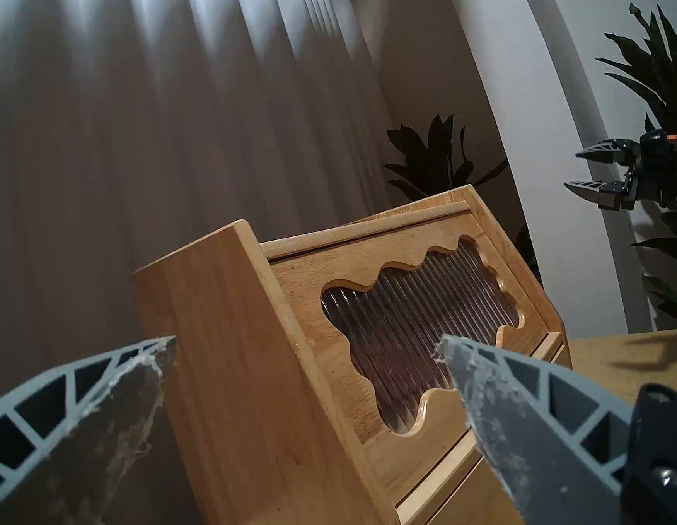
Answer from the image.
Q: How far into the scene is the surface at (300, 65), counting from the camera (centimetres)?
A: 168.8 centimetres
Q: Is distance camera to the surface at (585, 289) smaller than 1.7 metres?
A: Yes
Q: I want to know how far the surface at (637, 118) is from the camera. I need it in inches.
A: 52.9 inches
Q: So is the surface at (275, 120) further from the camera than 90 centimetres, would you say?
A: Yes
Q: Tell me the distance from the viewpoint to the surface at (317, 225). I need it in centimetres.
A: 153.7 centimetres
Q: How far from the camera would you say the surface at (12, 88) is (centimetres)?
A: 88.6 centimetres
